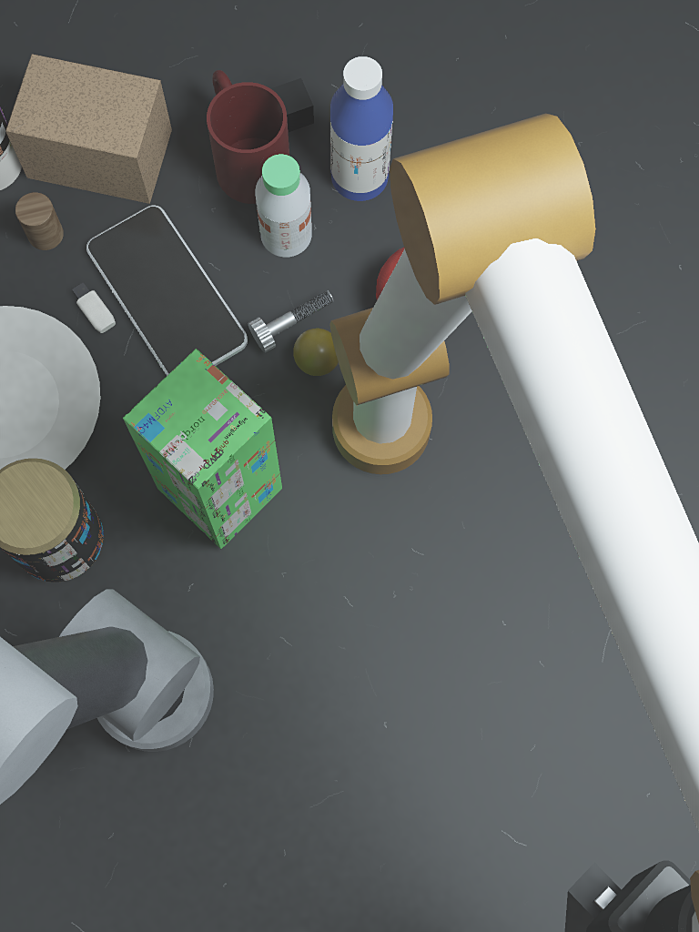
What's the distance to the cylinder at (39, 221) from the camera position? 1110 mm
depth of the ball at (315, 352) 1089 mm
In this picture, how far from the camera is the spot at pixel (42, 379)? 1117 mm
Estimate the camera's range to the bottle at (360, 131). 1061 mm
I need to know if the can at (47, 521) is closer than 700 mm to the camera. Yes or no? No
The spot at pixel (673, 276) and the bottle at (360, 131): distance? 306 mm
Could you estimate how far the spot at pixel (359, 355) is from the camera? 902 mm
